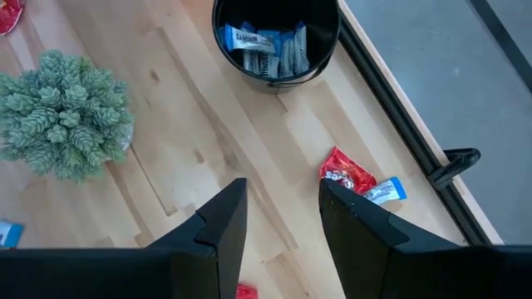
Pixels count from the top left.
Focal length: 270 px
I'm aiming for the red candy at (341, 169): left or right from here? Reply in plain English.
To center on the red candy at (341, 169), the arm must translate right.
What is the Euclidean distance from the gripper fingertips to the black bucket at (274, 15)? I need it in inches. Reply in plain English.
The distance separating the black bucket at (274, 15) from the fingertips is 14.0 in.
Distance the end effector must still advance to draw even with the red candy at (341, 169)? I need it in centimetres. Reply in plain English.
Along the gripper's pointing direction, the red candy at (341, 169) lies ahead of the fingertips by 25.4 cm.
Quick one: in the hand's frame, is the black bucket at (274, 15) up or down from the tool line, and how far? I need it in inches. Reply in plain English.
In the gripper's own frame, the vertical correction needed to align with the black bucket at (274, 15) is 3.9 in up.
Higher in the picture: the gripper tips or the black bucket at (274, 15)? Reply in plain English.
In the picture, the black bucket at (274, 15) appears higher than the gripper tips.
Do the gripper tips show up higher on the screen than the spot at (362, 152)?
No.
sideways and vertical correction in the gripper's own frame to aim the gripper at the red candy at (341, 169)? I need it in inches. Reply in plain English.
The in-plane displacement from the gripper axis to the red candy at (341, 169) amounts to 3.9 in right and 4.3 in down.
